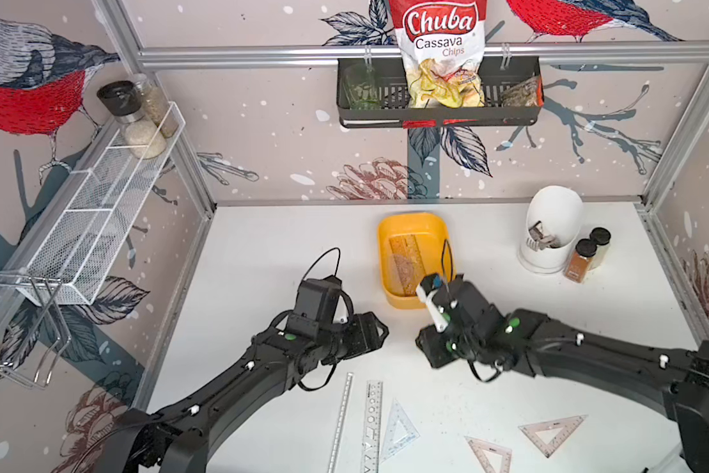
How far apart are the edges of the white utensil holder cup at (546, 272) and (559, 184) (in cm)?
19.9
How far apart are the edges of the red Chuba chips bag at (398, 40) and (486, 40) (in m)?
0.160
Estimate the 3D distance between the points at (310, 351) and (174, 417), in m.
0.205
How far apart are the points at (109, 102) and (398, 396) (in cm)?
73.8
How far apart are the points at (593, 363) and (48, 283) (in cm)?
70.0
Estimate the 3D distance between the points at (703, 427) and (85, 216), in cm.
89.7
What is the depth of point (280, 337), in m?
0.650
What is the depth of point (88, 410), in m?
0.825
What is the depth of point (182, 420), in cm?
46.2
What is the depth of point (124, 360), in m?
0.924
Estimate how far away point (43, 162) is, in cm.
75.2
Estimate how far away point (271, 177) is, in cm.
122.6
